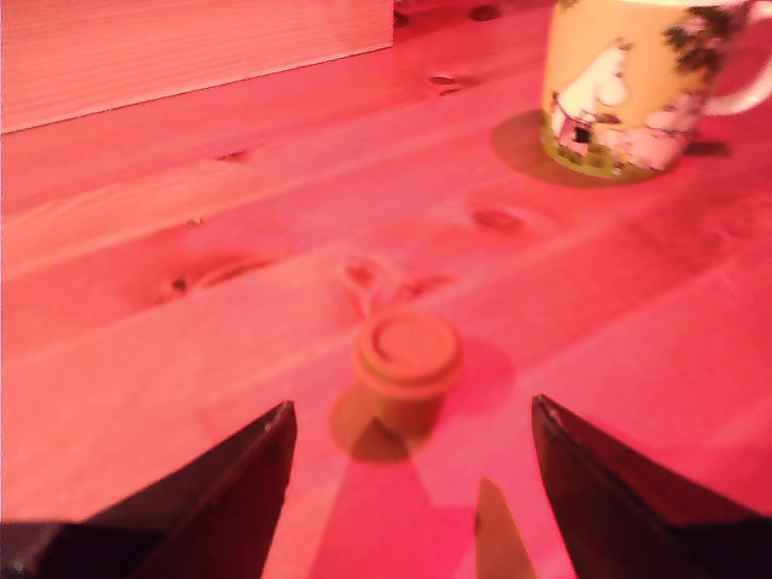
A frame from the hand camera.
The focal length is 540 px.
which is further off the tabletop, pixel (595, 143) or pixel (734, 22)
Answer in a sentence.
The one that's higher is pixel (734, 22).
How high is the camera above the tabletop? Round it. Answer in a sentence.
The lens's height over the tabletop is 14 cm.
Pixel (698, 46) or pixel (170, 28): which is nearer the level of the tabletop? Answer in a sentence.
The one that's lower is pixel (170, 28).
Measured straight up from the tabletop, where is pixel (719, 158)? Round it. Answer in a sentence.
Pixel (719, 158) is 0 cm above the tabletop.
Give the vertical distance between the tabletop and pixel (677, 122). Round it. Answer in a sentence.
Measured up from the tabletop, pixel (677, 122) is at 3 cm.
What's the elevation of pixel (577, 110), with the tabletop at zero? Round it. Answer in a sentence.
Relative to the tabletop, the height of pixel (577, 110) is 3 cm.
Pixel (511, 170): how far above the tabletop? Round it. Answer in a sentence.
Relative to the tabletop, the height of pixel (511, 170) is 0 cm.
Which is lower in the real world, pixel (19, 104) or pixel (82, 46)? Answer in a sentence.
Of pixel (19, 104) and pixel (82, 46), pixel (19, 104) is lower.
